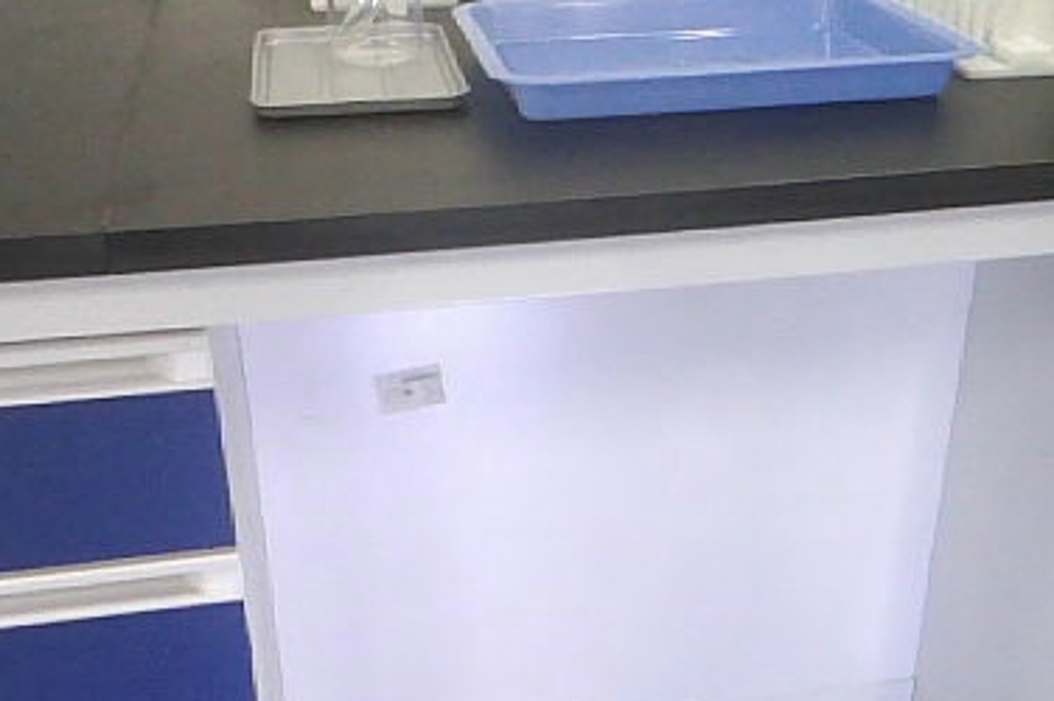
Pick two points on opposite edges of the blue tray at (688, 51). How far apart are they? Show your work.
True size ≈ 32.7 cm
Opposite edges: (479, 60), (969, 40)
Size in pixels = √((969 − 479)² + (60 − 40)²) = 490 px
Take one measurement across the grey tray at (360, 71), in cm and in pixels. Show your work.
True size ≈ 14.9 cm
Opposite edges: (253, 71), (461, 71)
Size in pixels = 461 − 253 = 208 px
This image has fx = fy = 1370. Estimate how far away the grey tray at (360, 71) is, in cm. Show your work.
Depth = focal length × true size ÷ size in pixels = 1370 × 14.9 ÷ 208 = 98.1 cm
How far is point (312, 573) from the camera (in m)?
1.27
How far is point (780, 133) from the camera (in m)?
0.86
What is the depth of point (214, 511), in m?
0.83
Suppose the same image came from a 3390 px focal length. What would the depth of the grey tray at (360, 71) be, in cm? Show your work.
Depth = focal length × true size ÷ size in pixels = 3390 × 14.9 ÷ 208 = 242.8 cm
